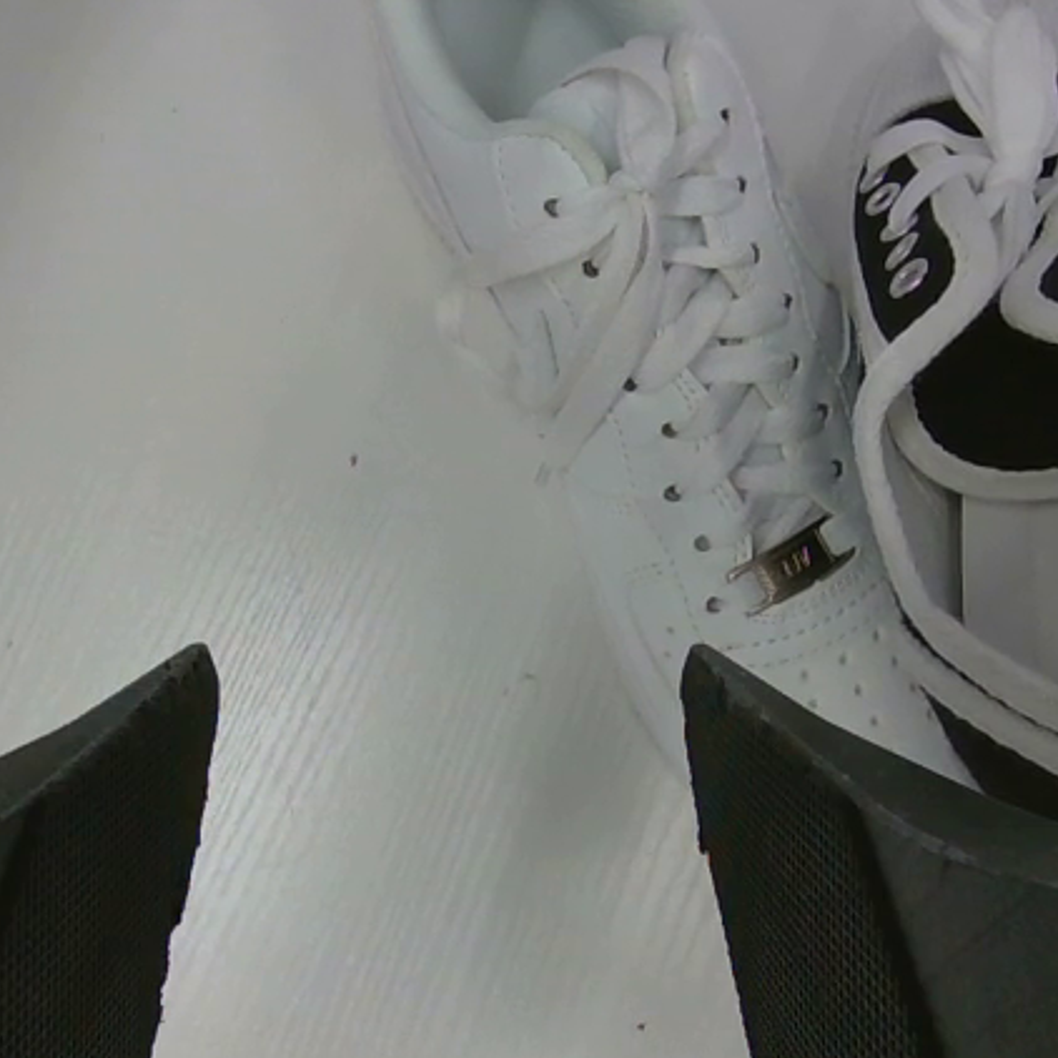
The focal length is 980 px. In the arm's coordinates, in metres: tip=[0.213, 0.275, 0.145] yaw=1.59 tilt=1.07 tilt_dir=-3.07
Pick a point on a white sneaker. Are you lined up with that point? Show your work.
White sneaker: pixel (570, 106)
Going straight down, the gripper lands at: (495, 700)
Error right in the image ~ 0.023 m
Error up in the image ~ 0.116 m
Image right, in the arm's axes = (cos(yaw), sin(yaw)) = (cos(1.59), sin(1.59)) = (-0.019, 1.000)
Image up, in the arm's axes = (-sin(yaw), cos(yaw)) = (-1.000, -0.019)
Move = error right * image right + error up * image up = 0.023 * (-0.019, 1.000) + 0.116 * (-1.000, -0.019) = (-0.116, 0.021) m
Goal = tip + move = (0.213, 0.275) + (-0.116, 0.021) = (0.097, 0.296) m
Length of the move = sqrt((-0.116)**2 + 0.021**2) = 0.118 m
Lined up (within 0.02 m)? 0.118 >= 0.02, so no
